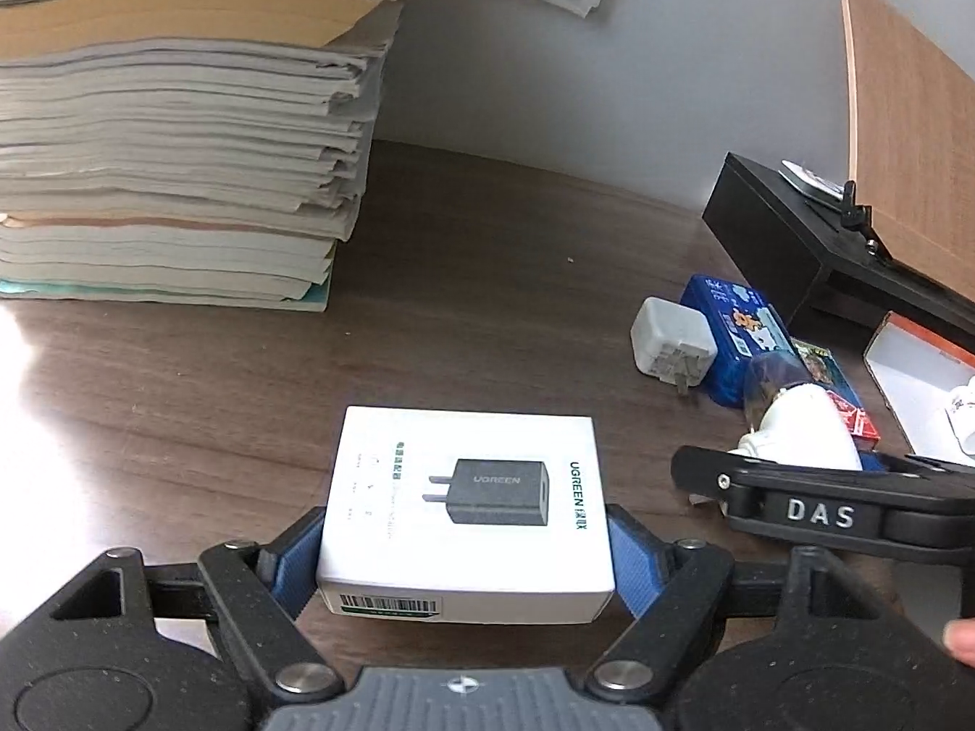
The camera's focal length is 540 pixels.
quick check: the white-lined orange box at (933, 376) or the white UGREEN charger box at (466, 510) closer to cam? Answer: white UGREEN charger box
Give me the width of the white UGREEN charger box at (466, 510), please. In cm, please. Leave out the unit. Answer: 7.2
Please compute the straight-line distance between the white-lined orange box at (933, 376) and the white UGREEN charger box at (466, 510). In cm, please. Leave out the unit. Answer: 49.3
